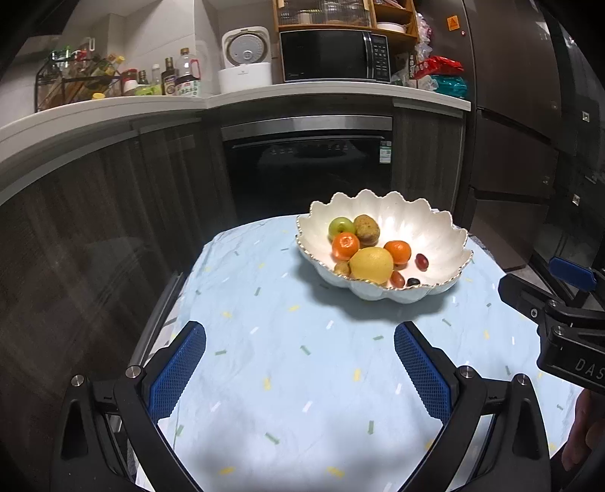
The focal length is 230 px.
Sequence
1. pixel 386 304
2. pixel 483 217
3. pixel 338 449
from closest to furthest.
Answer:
1. pixel 338 449
2. pixel 386 304
3. pixel 483 217

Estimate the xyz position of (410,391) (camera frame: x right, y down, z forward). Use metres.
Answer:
(0.117, 0.143, 0.195)

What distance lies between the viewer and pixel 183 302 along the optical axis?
32.0 cm

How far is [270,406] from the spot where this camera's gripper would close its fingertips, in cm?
13.8

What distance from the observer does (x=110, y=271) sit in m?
0.272

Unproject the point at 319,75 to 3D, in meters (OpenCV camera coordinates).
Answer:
(0.079, -0.712, 0.709)

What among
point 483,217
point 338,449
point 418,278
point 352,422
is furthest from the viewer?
point 483,217

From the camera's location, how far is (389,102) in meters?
0.622

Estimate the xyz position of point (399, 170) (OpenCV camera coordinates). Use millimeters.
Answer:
(374, -325, 771)

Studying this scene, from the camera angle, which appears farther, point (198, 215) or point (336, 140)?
point (336, 140)

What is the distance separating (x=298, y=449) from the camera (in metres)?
0.160

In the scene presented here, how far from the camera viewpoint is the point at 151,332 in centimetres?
35.0

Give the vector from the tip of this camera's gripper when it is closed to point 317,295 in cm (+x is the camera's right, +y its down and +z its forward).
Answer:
(2.5, 2.1, 19.9)

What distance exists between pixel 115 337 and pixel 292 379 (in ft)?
0.910

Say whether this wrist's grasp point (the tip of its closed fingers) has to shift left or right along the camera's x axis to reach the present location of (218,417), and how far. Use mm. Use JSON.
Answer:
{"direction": "left", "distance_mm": 83}

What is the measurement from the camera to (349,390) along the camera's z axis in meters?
0.209

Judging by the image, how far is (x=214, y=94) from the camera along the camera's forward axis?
32.28 inches

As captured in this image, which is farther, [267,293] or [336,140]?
[336,140]

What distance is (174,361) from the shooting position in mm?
74

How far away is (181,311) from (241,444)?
21.3cm

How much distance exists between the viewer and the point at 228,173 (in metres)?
0.769

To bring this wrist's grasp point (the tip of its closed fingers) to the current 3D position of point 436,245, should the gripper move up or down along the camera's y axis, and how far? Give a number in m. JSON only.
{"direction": "up", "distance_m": 0.055}

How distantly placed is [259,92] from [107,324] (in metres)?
0.715

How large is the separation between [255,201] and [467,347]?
79.2 cm

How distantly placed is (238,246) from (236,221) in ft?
1.534

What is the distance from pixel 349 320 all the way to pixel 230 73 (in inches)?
40.18

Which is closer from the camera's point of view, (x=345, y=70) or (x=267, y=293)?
(x=267, y=293)
